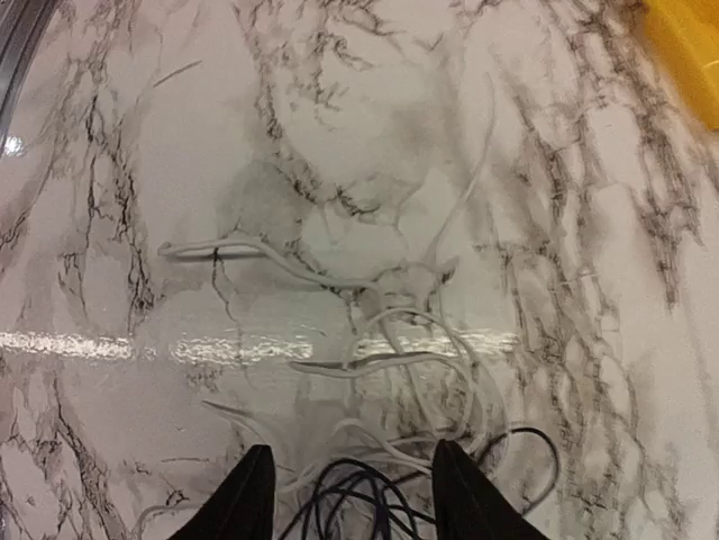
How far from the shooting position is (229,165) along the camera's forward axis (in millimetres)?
163

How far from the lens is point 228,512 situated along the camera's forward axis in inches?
2.44

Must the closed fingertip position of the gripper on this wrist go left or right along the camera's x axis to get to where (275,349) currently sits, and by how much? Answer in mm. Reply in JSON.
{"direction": "left", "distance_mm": 31}

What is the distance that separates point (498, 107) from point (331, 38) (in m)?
0.092

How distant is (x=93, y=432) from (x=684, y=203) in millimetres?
342

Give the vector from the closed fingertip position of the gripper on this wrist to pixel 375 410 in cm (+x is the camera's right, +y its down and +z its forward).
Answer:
(0.9, 0.5, 5.4)

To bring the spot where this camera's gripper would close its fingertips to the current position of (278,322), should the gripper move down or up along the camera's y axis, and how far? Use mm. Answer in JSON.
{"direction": "up", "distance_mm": 30}

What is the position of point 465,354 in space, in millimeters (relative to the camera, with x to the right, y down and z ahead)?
(48, 36, 153)

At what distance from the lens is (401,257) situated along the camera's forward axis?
15.9cm

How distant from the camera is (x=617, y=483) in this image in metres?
0.144

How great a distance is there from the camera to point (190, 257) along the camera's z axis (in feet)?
0.509

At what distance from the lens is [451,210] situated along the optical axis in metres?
0.163

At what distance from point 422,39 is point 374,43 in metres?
0.027

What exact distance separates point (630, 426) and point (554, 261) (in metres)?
0.097

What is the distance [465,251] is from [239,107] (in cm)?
12.3

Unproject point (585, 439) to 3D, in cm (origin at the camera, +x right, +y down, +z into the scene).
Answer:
(11.2, 8.1, 14.8)

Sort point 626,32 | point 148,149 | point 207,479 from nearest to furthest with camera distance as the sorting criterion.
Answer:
point 207,479 → point 148,149 → point 626,32

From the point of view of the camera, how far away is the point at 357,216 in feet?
0.528

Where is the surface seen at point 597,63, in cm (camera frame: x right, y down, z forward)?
(15.5, -12.8, 18.6)

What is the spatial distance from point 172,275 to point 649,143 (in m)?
0.270

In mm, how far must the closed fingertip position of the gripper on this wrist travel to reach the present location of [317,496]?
65

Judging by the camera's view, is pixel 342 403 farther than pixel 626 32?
No

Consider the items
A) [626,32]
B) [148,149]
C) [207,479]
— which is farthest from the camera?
[626,32]

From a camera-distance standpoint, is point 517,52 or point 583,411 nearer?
point 583,411

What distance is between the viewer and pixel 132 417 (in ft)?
0.466

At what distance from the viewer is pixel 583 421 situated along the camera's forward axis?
5.89 inches

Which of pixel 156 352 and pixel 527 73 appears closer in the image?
pixel 156 352
